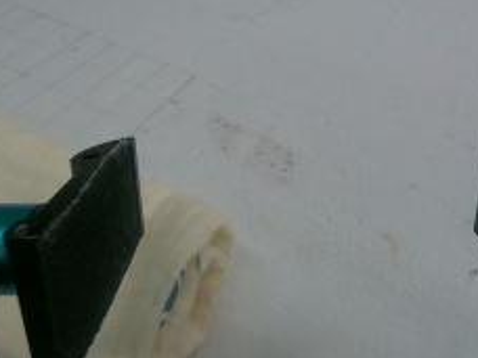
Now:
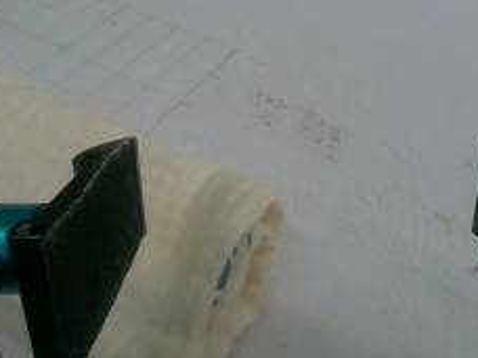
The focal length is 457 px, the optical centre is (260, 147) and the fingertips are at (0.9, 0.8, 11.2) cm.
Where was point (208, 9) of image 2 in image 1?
[170, 36]
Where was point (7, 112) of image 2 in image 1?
out of view
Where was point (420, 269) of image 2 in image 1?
[365, 287]
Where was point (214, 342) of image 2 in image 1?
out of view
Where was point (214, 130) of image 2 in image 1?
[172, 155]
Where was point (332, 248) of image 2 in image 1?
[282, 268]
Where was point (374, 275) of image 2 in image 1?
[322, 294]
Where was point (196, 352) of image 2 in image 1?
out of view
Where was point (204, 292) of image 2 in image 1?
[151, 313]
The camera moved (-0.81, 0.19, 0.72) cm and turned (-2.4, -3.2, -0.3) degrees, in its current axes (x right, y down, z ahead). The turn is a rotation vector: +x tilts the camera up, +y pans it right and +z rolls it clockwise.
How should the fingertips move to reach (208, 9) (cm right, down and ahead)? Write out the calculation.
Match in image 1: (170, 36)
Lens distortion: small
With the camera's turn undone = (170, 36) rotated by (2.4, 3.2, 0.3) degrees = (196, 16)
Disparity in x = 196 - 208 = -12 px
Pixels from centre = 196 - 260 = -64 px
Depth = (focal length * move right - pixels from centre * move ahead) / disparity = (457 * (-0.81) - (-64) * 0.72) / (-12) = (-370.17 - (-46.08)) / (-12) = -324.09 / (-12) = 27.0 cm
Right of the camera = (x - centre x) * depth / focal length = (208 - 260) * 27.0 / 457 = -3.1 cm
Down from the camera = (y - centre y) * depth / focal length = (9 - 147) * 27.0 / 457 = -8.2 cm
Offset = (right, down, depth) - fingertips = (-3.1, -8.2, 27.0) - (0.9, 0.8, 11.2) = (-4.0, -9.0, 15.8) cm
Between the fingers? no
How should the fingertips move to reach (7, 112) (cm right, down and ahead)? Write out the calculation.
Match in image 1: out of view, so can't triangulate
Depth ≈ 18.3 cm
Right of the camera = (x - centre x) * depth / focal length = (7 - 260) * 18.3 / 457 = -10.1 cm
Down from the camera = (y - centre y) * depth / focal length = (112 - 147) * 18.3 / 457 = -1.4 cm
Offset = (right, down, depth) - fingertips = (-10.1, -1.4, 18.3) - (0.9, 0.8, 11.2) = (-11.0, -2.2, 7.1) cm
Between the fingers? no
